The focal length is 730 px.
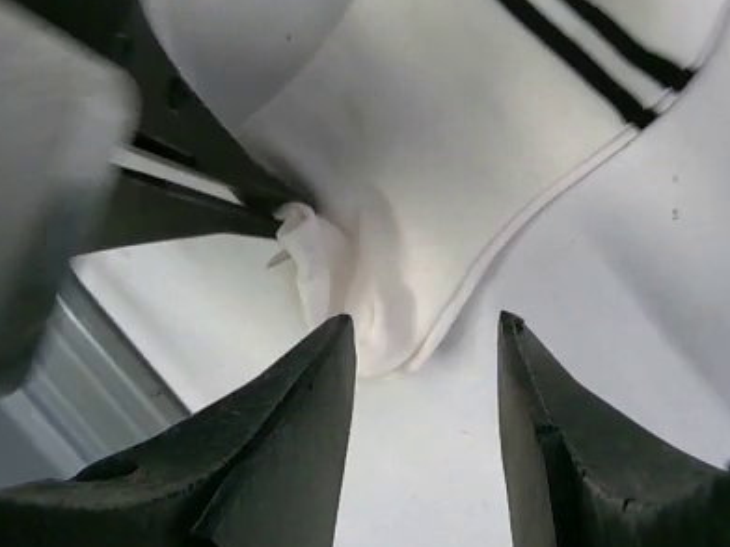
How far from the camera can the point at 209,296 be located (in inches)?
11.31

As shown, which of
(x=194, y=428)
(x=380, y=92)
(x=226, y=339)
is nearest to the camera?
(x=194, y=428)

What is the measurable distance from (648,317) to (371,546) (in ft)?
0.54

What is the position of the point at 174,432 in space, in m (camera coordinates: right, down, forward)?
(-0.023, 0.020, 0.095)

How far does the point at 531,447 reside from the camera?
89 millimetres

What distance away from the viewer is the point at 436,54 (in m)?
0.20

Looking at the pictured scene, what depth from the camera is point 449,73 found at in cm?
20.2

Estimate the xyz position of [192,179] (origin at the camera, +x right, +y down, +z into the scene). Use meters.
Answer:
(-0.042, -0.023, 0.186)

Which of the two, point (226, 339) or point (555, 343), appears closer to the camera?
point (555, 343)

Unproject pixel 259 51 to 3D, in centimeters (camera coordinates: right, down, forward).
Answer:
(-3.2, -6.9, 22.9)

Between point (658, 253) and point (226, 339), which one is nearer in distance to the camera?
point (658, 253)

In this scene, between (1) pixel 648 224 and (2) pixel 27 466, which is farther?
(2) pixel 27 466

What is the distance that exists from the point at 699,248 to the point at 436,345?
0.303ft

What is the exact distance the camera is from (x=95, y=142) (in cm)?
8.7

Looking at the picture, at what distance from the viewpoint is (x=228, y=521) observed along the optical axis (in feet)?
0.24

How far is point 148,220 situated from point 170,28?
0.10 meters

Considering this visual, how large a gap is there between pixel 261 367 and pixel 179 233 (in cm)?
11.5

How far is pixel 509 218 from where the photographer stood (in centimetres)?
21.3

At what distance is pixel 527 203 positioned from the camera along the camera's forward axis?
0.684 ft

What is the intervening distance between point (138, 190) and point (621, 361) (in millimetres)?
144

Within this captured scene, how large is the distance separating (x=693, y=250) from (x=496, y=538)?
0.462 feet

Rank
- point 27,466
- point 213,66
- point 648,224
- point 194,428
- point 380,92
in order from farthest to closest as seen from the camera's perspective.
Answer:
point 27,466 → point 213,66 → point 380,92 → point 648,224 → point 194,428

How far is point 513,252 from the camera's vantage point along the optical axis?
21.8 cm
